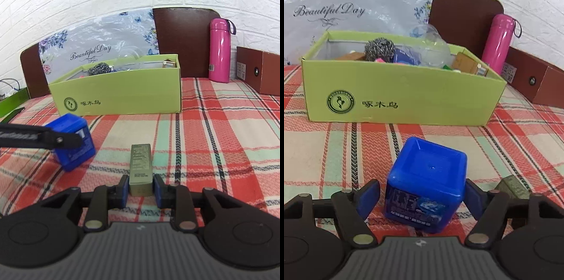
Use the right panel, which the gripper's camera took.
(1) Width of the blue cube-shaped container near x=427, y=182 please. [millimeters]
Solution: 51 millimeters.
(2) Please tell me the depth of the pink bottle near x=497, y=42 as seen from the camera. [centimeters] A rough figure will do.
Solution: 43 centimeters.
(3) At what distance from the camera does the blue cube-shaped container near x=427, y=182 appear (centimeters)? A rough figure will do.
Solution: 12 centimeters.
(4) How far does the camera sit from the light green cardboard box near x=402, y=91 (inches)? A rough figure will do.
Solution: 9 inches.
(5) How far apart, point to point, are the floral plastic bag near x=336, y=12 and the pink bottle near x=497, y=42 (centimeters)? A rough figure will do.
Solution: 40 centimeters.
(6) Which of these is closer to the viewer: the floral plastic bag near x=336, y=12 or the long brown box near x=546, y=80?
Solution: The floral plastic bag.
